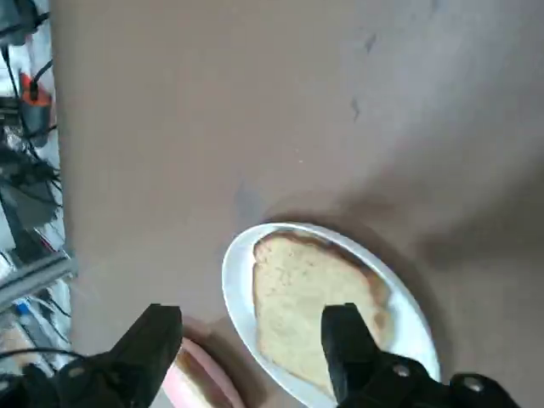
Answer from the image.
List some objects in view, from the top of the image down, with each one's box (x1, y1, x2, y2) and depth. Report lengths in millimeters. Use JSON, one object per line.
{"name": "orange and gray tool", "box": [20, 74, 52, 148], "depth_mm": 432}
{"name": "white oval plate", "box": [222, 223, 439, 408], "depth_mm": 207}
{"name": "bread slice", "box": [253, 233, 392, 396], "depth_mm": 238}
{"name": "metal bar", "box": [0, 252, 76, 312], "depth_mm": 626}

